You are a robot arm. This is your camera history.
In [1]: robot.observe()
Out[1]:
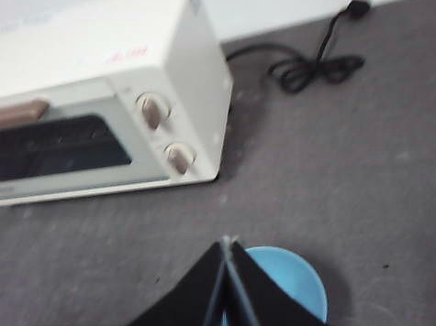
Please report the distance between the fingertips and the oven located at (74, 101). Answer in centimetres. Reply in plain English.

Straight-line range from the fingertips to the oven located at (74, 101): 36.9 cm.

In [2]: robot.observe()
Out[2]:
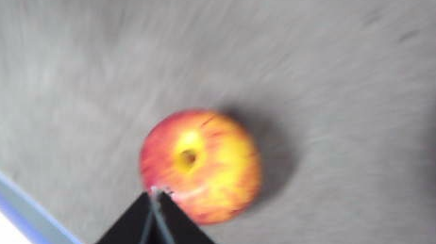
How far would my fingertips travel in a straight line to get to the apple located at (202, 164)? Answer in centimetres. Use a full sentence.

Measured from the fingertips, the apple located at (202, 164) is 12.4 cm away.

